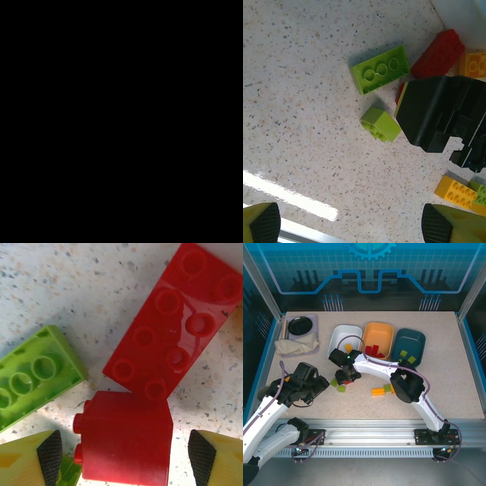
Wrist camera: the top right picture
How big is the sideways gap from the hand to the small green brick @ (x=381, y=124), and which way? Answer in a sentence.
The TCP must translate sideways to align with the small green brick @ (x=381, y=124), by 31 millimeters right.
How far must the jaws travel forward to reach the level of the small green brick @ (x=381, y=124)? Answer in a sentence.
In the pointing direction, the distance still to close between the jaws and the small green brick @ (x=381, y=124) is 137 millimeters.
